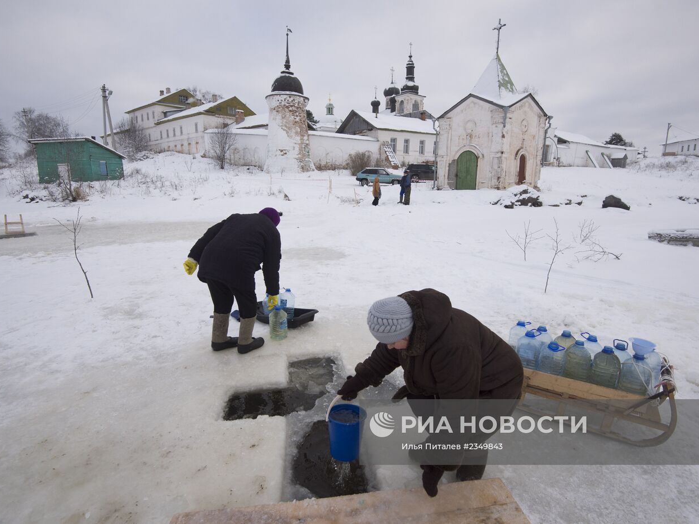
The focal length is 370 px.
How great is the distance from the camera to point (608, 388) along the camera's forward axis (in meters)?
2.62

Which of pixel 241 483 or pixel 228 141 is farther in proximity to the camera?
pixel 228 141

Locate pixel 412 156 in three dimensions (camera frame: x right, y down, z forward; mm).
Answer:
(6391, -10672, 37148)

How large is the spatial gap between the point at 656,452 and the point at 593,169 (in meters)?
37.9

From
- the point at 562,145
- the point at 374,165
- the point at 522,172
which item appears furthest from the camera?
the point at 562,145

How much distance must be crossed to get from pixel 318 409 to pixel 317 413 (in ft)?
0.19

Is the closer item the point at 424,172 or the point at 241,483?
the point at 241,483

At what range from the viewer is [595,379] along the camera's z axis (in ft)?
9.13

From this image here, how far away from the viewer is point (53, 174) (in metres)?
22.6

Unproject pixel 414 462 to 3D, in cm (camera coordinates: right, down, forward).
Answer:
(45, 140, 256)

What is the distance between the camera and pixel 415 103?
150ft

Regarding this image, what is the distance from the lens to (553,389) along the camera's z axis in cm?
278

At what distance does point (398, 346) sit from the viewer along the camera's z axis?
6.88ft

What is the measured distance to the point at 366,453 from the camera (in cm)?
268

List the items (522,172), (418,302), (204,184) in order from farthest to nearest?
1. (204,184)
2. (522,172)
3. (418,302)

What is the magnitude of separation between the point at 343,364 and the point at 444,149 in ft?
55.0

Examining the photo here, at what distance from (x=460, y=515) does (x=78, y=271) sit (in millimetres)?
7400

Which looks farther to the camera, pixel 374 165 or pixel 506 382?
pixel 374 165

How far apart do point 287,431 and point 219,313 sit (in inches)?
62.7

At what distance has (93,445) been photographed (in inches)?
106

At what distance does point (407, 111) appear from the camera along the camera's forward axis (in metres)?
45.9

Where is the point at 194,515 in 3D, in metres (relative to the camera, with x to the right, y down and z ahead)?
(-0.84, 1.37, 2.02)

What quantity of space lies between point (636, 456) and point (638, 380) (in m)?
0.52
